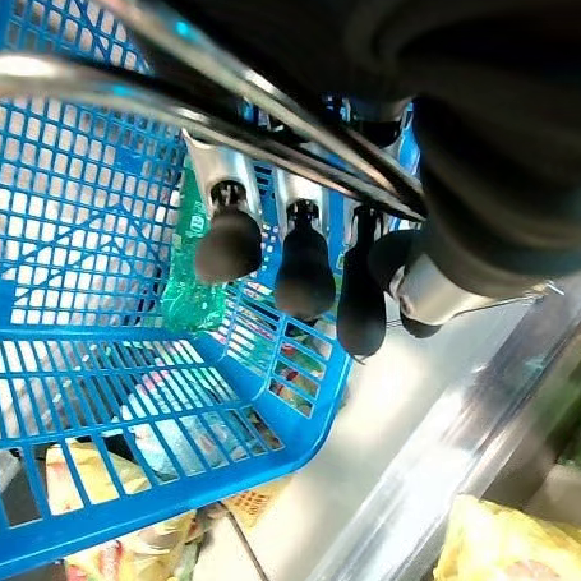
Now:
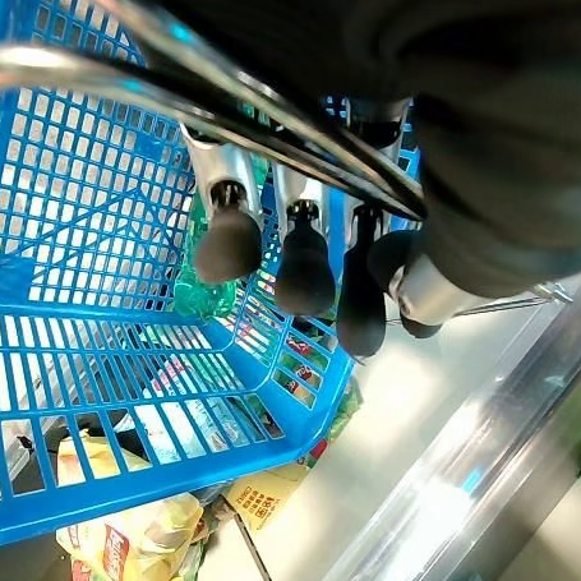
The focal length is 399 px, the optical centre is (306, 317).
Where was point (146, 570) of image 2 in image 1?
[141, 571]
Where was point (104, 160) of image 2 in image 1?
[83, 176]
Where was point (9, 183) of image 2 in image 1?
out of view
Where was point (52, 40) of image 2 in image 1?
hidden
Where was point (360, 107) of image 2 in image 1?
on the gripper
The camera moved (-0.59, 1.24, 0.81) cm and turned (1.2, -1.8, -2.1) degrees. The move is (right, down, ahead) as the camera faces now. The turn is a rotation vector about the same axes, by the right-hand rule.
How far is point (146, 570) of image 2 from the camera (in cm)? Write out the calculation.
Match in image 1: (141, 571)
Lens distortion: small
Without the rotation = (141, 571) rotated by (-1.2, 1.8, 2.1) degrees = (144, 574)
Shift in y = 574 - 570 = 4 px, too small to triangulate
Estimated depth: about 72.0 cm
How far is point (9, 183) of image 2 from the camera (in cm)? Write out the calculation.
Match in image 1: out of view, so can't triangulate
Estimated depth: about 31.9 cm
